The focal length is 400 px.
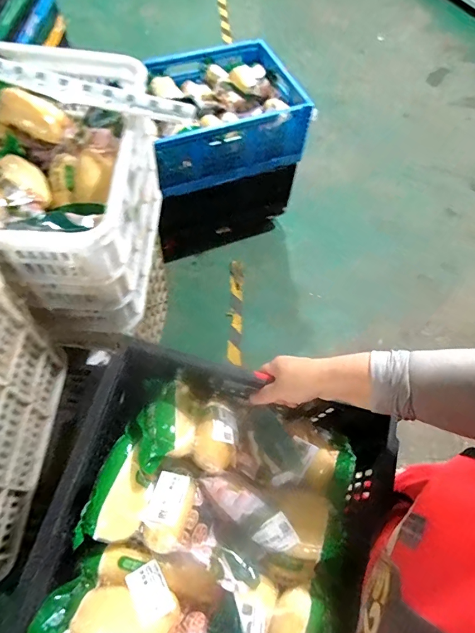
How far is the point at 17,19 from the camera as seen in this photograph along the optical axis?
40.45 inches

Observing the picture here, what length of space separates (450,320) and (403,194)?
686 mm

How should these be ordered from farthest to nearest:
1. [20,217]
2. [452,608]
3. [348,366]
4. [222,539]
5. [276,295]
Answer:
1. [276,295]
2. [20,217]
3. [222,539]
4. [348,366]
5. [452,608]

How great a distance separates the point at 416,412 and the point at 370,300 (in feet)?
4.105

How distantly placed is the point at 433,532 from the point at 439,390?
7.95 inches

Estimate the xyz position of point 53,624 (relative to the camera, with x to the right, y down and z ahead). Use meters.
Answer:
(-0.210, 0.353, 0.458)

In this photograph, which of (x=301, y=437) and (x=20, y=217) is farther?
(x=20, y=217)

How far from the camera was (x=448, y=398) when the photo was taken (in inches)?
16.28

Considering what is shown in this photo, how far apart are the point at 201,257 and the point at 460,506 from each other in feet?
4.842

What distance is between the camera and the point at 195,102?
1375 mm

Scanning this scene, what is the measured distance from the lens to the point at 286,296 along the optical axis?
1585 millimetres

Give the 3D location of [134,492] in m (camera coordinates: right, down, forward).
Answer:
(-0.130, 0.222, 0.505)

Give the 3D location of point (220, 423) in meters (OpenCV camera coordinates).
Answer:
(-0.024, 0.150, 0.561)

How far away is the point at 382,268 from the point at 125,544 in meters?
1.507

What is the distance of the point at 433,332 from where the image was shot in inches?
62.22

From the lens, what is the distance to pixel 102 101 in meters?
0.683

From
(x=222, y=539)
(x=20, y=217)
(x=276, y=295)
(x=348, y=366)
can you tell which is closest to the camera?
(x=348, y=366)

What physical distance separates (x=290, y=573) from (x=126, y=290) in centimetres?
51.8

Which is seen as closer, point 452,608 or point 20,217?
point 452,608

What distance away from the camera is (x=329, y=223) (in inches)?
68.73

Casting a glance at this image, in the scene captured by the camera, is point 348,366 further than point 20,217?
No

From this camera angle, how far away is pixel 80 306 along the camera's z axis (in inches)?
29.54

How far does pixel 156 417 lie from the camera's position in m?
0.549
